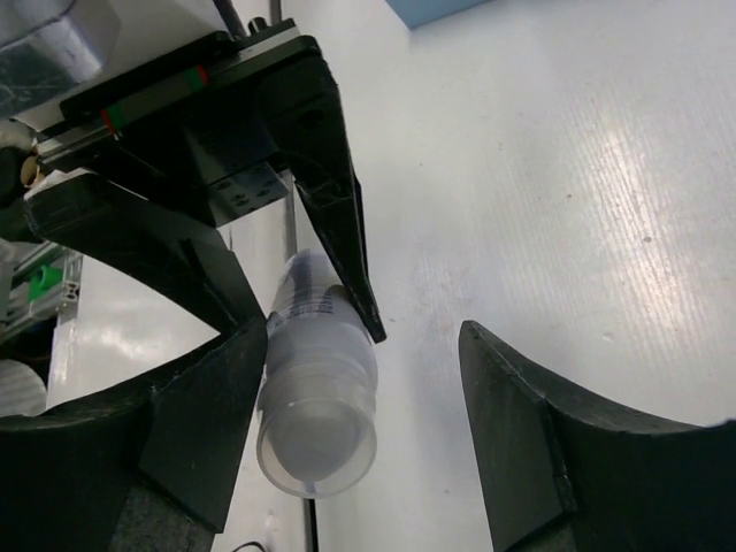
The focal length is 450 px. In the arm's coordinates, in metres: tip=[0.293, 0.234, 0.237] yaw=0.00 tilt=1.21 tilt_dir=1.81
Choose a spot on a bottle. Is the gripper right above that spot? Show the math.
Bottle: at (315, 447)
Spot straight below the gripper: (360, 330)
Gap right in the image ≈ 0.000 m
Gap up in the image ≈ -0.035 m
Image right, in the arm's axes = (cos(yaw), sin(yaw)) = (cos(0.00), sin(0.00)) = (1.000, 0.000)
Image up, in the arm's axes = (-sin(yaw), cos(yaw)) = (0.000, 1.000)
Move = gap right × image right + gap up × image up = 0.000 × (1.000, 0.000) + (-0.035) × (0.000, 1.000) = (0.000, -0.035) m
Target = tip + move = (0.293, 0.234) + (0.000, -0.035) = (0.293, 0.199) m
Length of the move = √(0.000² + (-0.035)²) = 0.035 m
Lined up (within 0.02 m)? 0.035 ≥ 0.02, so no
